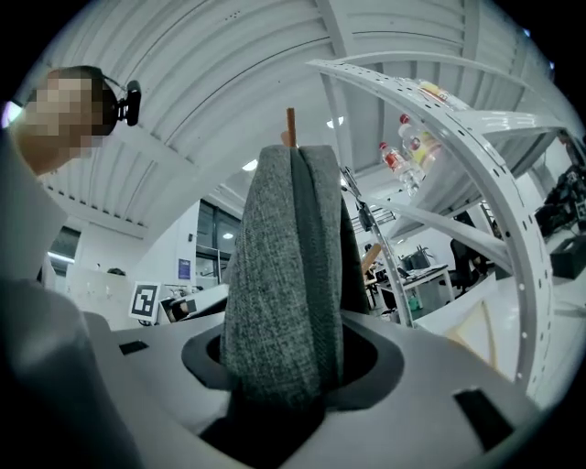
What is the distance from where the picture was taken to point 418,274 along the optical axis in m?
1.321

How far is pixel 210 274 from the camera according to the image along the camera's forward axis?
3.400m

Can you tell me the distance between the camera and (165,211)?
1.554 m

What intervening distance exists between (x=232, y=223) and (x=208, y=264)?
74.50 inches

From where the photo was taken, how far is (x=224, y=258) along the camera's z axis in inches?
159.80

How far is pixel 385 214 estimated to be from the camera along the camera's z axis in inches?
188.90

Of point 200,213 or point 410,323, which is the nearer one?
point 410,323

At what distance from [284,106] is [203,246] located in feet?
12.036

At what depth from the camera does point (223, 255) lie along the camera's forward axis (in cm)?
401.2

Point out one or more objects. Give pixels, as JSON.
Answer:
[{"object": "backpack", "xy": [283, 293]}]

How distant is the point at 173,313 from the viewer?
151mm

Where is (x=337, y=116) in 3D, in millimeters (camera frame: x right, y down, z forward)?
(175, -475, 444)

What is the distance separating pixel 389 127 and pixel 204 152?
63.20 inches

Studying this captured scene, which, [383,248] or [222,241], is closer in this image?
[383,248]

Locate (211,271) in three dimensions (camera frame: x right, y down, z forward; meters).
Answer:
(-2.295, 1.019, 3.451)

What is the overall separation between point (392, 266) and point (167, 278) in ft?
10.454

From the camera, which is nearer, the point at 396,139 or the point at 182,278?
the point at 396,139

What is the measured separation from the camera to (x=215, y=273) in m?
3.560
